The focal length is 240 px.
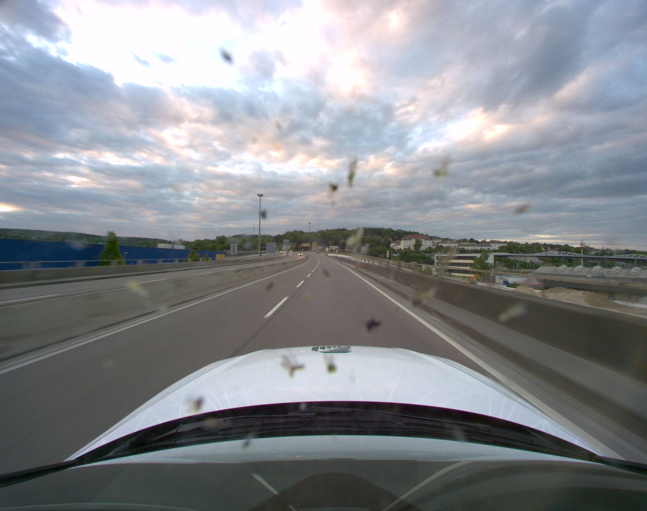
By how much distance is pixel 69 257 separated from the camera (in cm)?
4951

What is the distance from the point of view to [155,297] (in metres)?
7.83

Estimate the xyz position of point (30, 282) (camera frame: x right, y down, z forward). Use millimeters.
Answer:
(-14855, 1378, 12097)

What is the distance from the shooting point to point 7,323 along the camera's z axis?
14.0 ft

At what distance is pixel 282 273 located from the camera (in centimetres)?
2190

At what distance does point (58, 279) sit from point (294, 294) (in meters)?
14.0

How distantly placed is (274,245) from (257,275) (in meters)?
61.9

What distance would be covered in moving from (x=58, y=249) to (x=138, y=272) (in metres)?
47.3

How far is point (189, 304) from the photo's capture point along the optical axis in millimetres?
7887

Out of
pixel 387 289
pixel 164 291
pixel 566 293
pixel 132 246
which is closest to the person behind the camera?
pixel 164 291

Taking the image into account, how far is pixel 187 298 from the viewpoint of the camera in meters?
8.56

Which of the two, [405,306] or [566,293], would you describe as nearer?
[405,306]

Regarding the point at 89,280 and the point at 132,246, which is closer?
the point at 89,280

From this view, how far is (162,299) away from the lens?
803 cm

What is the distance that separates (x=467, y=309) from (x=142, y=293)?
9.07 m

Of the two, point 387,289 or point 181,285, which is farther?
point 387,289

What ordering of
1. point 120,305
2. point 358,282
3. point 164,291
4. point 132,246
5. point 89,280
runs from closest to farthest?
point 120,305 < point 164,291 < point 358,282 < point 89,280 < point 132,246

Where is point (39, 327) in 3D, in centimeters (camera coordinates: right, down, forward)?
(-560, 142, 470)

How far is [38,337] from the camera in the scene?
436 centimetres

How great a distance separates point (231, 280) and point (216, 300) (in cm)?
557

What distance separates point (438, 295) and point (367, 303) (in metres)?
2.15

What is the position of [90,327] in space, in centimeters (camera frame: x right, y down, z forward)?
(-501, 153, 510)

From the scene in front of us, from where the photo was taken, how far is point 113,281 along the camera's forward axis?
46.4ft
